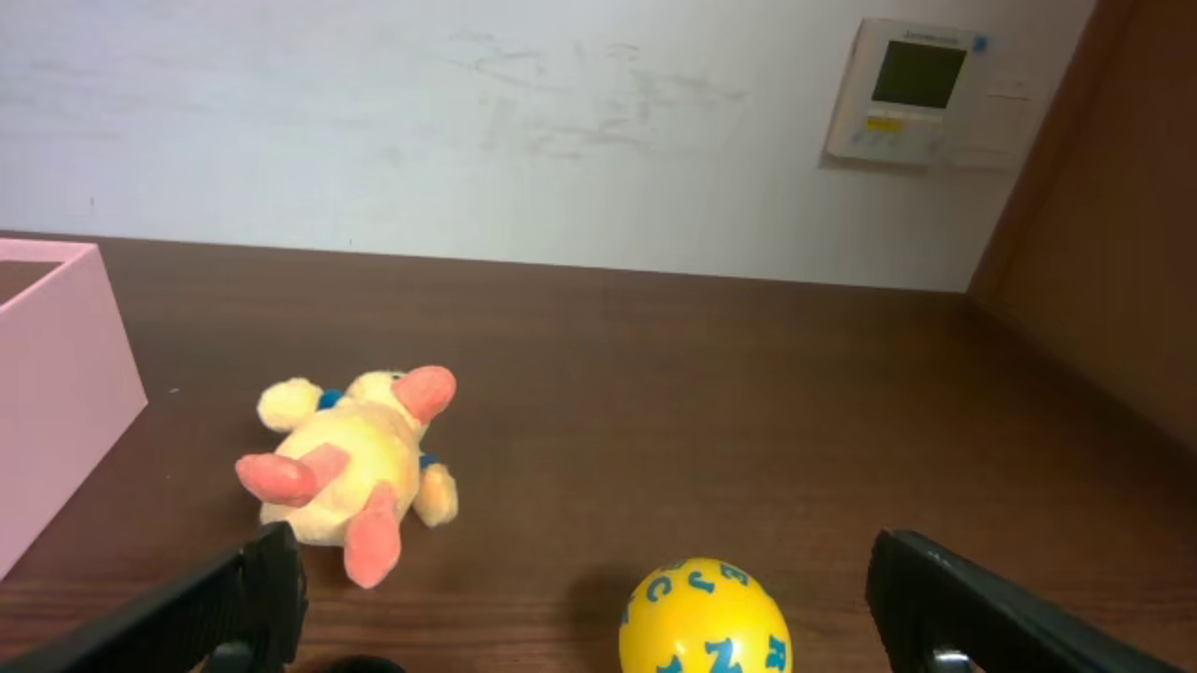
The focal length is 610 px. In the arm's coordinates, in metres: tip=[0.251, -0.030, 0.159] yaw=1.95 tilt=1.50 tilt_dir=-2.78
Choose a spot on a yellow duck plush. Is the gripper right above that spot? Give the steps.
Yellow duck plush: at (346, 473)
Going straight down, the gripper lands: below the picture
Gap right in the picture ≈ -0.095 m
Gap up in the picture ≈ 0.136 m
Picture right, in the arm's axes = (cos(yaw), sin(yaw)) = (cos(1.95), sin(1.95)) = (-0.370, 0.929)
Picture up, in the arm's axes = (-sin(yaw), cos(yaw)) = (-0.929, -0.370)
Move = gap right × picture right + gap up × picture up = -0.095 × (-0.370, 0.929) + 0.136 × (-0.929, -0.370) = (-0.091, -0.139) m
Goal = tip + move = (0.251, -0.030) + (-0.091, -0.139) = (0.160, -0.169) m
Distance to move = √((-0.091)² + (-0.139)²) = 0.166 m
Lined up (within 0.02 m)? 0.166 ≥ 0.02, so no
